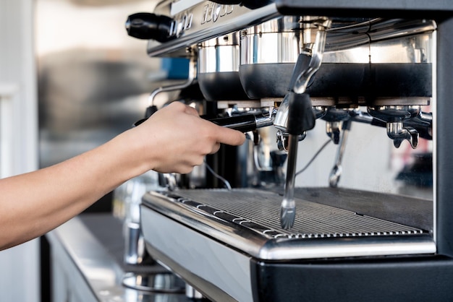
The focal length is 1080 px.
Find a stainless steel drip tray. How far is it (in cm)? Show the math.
Pixel: (278, 243)
Opposite edges: (143, 204), (434, 247)
Size in the image = √((434 − 143)² + (247 − 204)²) = 294 px
Physical size ≈ 34.2 cm
Distance from the camera = focal length × physical size ÷ size in the image = 1080 × 34.2 ÷ 294 = 125.6 cm
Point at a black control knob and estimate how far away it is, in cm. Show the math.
Pixel: (149, 27)
Opposite edges: (126, 23), (170, 29)
Size in the image = √((170 − 126)² + (29 − 23)²) = 44 px
Physical size ≈ 6.3 cm
Distance from the camera = focal length × physical size ÷ size in the image = 1080 × 6.3 ÷ 44 = 154.6 cm
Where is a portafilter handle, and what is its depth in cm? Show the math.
Pixel: (236, 121)
Opposite edges: (134, 123), (272, 121)
Size in the image = √((272 − 134)² + (123 − 121)²) = 138 px
Physical size ≈ 16.7 cm
Distance from the camera = focal length × physical size ÷ size in the image = 1080 × 16.7 ÷ 138 = 130.7 cm
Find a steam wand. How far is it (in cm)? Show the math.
Pixel: (299, 115)
Opposite edges: (281, 226), (315, 21)
Size in the image = √((315 − 281)² + (226 − 21)²) = 208 px
Physical size ≈ 22.3 cm
Distance from the camera = focal length × physical size ÷ size in the image = 1080 × 22.3 ÷ 208 = 115.8 cm
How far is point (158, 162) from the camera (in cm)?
126.5
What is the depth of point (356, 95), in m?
1.278
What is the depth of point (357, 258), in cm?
116.6
